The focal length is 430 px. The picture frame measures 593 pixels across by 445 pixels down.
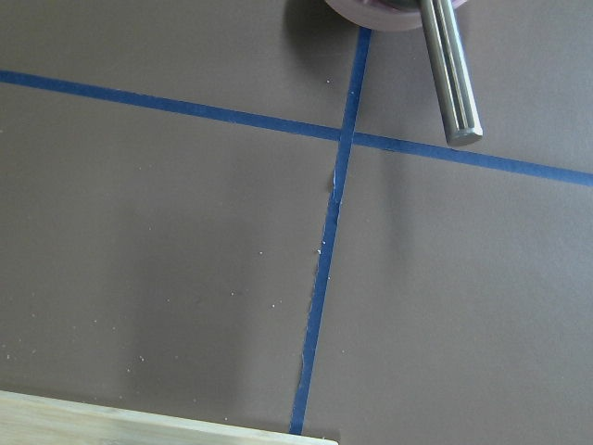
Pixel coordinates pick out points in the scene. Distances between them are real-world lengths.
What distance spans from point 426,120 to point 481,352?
7.52 inches

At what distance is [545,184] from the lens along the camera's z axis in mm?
346

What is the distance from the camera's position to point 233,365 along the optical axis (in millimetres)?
337

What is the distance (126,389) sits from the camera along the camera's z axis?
33.5cm

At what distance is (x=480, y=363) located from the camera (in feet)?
1.115

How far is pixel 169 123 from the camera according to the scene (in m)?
0.344

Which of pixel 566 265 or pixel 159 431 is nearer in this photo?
pixel 159 431

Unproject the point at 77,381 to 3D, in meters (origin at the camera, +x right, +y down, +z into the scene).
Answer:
(-0.173, 0.126, 0.335)

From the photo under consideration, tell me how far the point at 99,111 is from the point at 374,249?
0.810 ft

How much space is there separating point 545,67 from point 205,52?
278 mm

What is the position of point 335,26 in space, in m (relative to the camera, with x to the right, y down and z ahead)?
(0.031, -0.158, 0.349)

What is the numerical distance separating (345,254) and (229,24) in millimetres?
208

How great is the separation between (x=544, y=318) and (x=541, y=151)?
13.4 cm

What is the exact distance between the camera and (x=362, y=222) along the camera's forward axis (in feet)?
1.125

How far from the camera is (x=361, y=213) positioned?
13.51 inches

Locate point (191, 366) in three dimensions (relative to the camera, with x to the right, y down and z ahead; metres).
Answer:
(-0.084, 0.114, 0.337)

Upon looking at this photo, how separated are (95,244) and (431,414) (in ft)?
0.976

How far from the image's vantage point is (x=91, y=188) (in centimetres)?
34.2

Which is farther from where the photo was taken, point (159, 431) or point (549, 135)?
point (549, 135)

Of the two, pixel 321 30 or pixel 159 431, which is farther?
pixel 321 30

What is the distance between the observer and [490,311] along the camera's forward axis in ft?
1.120
